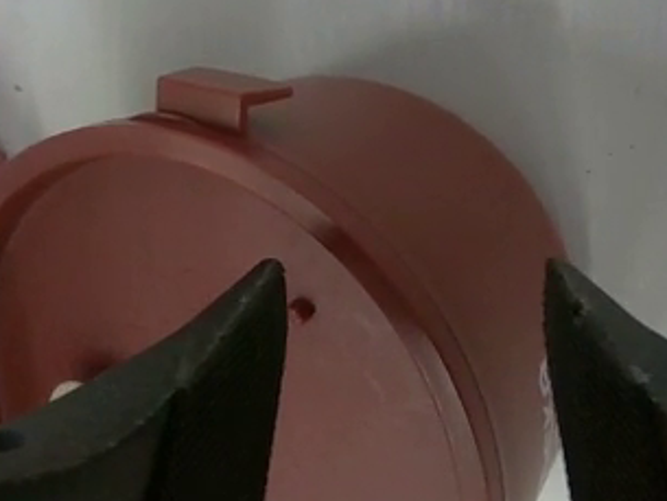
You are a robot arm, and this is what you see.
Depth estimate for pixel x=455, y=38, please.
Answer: 23 centimeters
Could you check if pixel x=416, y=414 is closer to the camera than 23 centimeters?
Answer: Yes
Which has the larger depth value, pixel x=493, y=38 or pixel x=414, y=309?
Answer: Pixel x=493, y=38
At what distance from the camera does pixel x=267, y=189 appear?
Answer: 16 centimeters
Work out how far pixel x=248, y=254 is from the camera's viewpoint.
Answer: 17 centimeters
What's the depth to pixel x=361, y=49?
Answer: 25 centimeters
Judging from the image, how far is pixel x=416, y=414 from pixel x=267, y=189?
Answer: 5 centimeters
